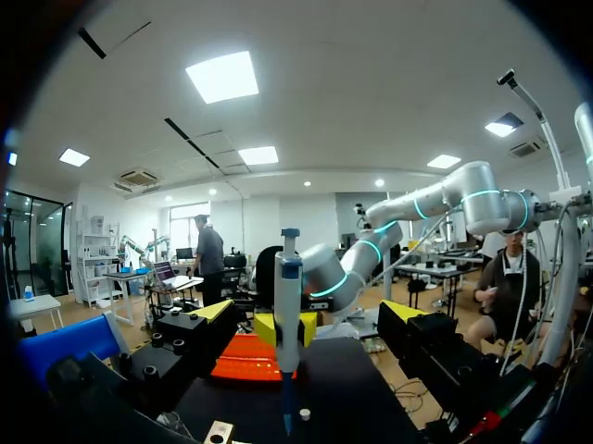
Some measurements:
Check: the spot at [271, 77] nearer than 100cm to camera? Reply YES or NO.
NO

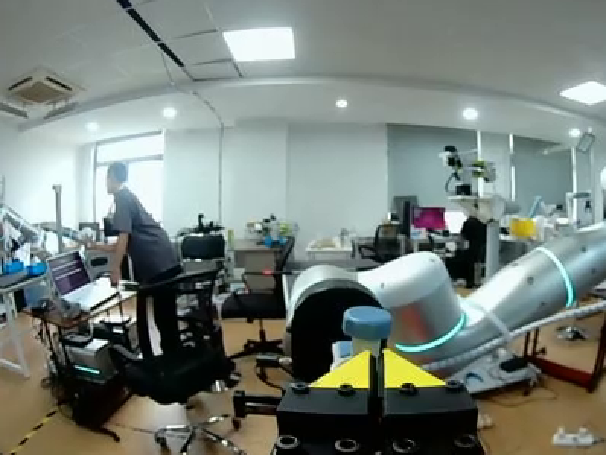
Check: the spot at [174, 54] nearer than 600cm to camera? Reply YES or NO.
YES

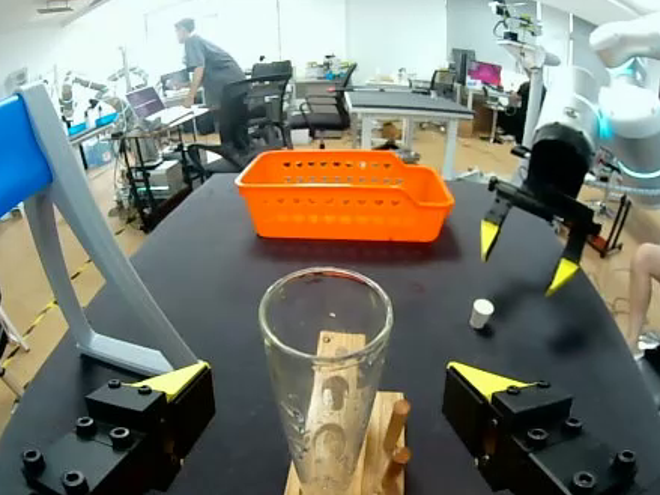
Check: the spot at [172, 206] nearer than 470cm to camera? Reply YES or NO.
YES

